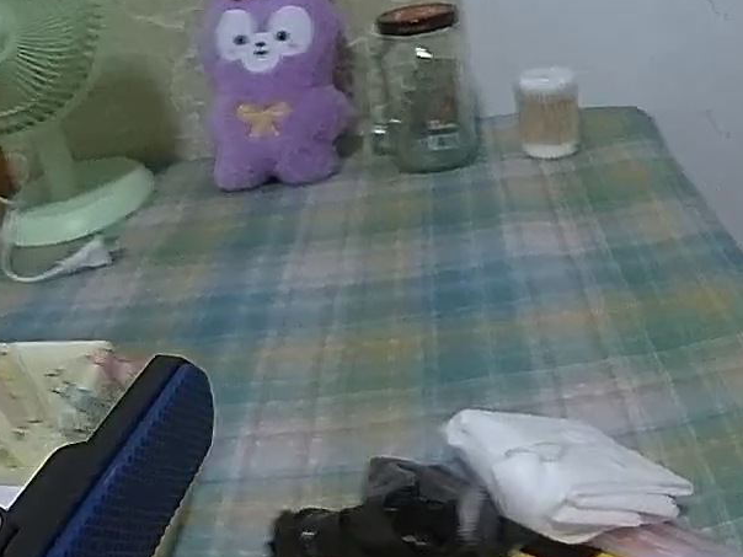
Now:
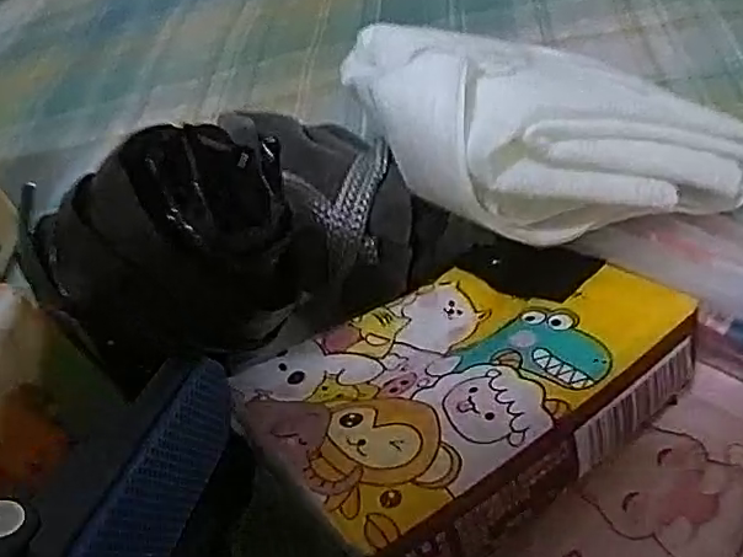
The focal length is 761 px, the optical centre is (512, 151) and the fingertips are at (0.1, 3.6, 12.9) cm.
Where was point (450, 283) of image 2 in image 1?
out of view
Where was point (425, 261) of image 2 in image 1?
[505, 548]
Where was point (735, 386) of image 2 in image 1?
out of view
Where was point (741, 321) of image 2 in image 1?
out of view
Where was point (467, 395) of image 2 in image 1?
out of view
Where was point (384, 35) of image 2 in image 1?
[477, 418]
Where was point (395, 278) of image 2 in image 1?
[487, 556]
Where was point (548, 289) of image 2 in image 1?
out of view
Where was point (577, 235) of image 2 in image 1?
[588, 539]
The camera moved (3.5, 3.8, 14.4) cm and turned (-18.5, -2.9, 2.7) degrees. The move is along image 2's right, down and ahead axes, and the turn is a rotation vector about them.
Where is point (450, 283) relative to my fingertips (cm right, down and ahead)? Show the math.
In image 1: out of view, so can't triangulate
Depth by eye: about 14.8 cm
Right of the camera = (x - centre x) * depth / focal length = (450 - 512) * 14.8 / 761 = -1.2 cm
Down from the camera = (y - centre y) * depth / focal length = (283 - 151) * 14.8 / 761 = 2.6 cm
Offset = (right, down, depth) - fingertips = (-1.2, 2.6, 14.8) - (0.1, 3.6, 12.9) = (-1.3, -1.0, 1.9) cm
Would the fingertips close on that exact spot? no
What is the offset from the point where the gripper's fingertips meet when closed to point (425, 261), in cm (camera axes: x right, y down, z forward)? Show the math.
In image 1: (505, 548)
Lens distortion: noticeable, but triangulation still works here
Corrected for the turn = (505, 548) rotated by (18.5, 2.9, -2.7) degrees = (554, 272)
Disparity in x = 554 - 425 = 129 px
Pixels from centre = 554 - 512 = 42 px
Depth = (focal length * move right - pixels from centre * move ahead) / disparity = (761 * 3.5 - 42 * 14.4) / 129 = (2663.5 - 604.8) / 129 = 2058.7 / 129 = 16.0 cm
Right of the camera = (x - centre x) * depth / focal length = (425 - 512) * 16.0 / 761 = -1.8 cm
Down from the camera = (y - centre y) * depth / focal length = (261 - 151) * 16.0 / 761 = 2.3 cm
Offset = (right, down, depth) - fingertips = (-1.8, 2.3, 16.0) - (0.1, 3.6, 12.9) = (-1.9, -1.3, 3.1) cm
Would the fingertips close on that exact spot? no
